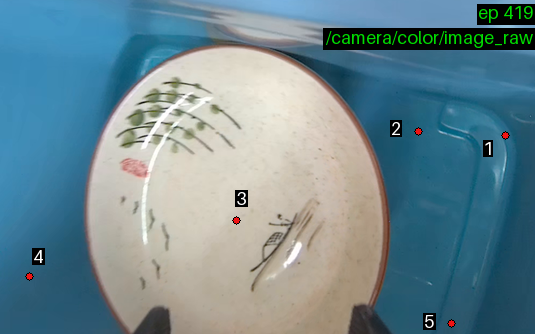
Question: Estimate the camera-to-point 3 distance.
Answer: 226 millimetres

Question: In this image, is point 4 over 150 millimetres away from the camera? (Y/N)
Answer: Y

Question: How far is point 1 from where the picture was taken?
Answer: 225 millimetres

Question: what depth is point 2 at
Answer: 241 millimetres

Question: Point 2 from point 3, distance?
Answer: 131 millimetres

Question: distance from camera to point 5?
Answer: 257 millimetres

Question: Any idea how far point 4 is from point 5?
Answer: 288 millimetres

